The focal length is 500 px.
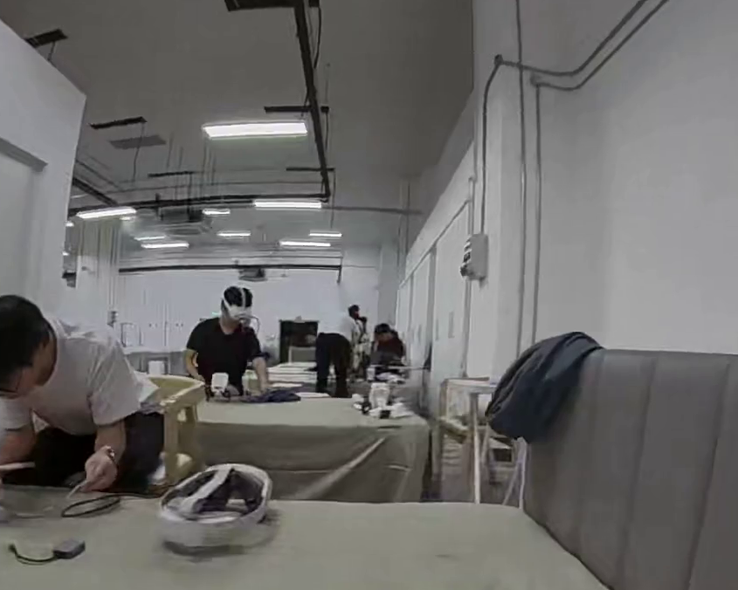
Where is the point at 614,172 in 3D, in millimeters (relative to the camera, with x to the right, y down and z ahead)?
(1693, -962, 3267)

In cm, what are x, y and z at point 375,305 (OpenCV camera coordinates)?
(10.6, 14.8, 771.7)

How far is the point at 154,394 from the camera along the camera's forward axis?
138.2 cm

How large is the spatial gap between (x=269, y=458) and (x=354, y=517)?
3.904 feet

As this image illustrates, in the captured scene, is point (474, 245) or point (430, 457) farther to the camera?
point (474, 245)

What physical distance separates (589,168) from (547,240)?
2.243 feet

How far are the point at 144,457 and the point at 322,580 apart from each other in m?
0.81

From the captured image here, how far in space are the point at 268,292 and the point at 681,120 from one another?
6184mm

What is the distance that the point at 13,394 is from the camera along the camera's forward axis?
92.0cm

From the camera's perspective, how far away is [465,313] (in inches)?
191.58

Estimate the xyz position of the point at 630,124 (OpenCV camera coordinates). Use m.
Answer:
(1.712, -1.267, 3.045)

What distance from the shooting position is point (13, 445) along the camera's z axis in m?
1.07

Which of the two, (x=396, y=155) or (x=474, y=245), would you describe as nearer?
(x=474, y=245)

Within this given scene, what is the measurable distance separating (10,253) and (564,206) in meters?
4.19

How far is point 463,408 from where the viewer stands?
108.58 inches

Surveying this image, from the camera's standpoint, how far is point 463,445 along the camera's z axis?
2.49 m

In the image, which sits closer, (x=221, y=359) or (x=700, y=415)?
(x=700, y=415)

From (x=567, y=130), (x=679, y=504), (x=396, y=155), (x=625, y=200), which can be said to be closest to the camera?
(x=679, y=504)

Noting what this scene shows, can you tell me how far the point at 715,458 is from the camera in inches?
17.97

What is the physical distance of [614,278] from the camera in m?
3.22

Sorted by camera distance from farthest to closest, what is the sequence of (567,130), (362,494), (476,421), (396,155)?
1. (396,155)
2. (567,130)
3. (476,421)
4. (362,494)

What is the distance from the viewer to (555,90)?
13.168ft

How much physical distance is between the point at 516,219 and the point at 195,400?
10.299ft
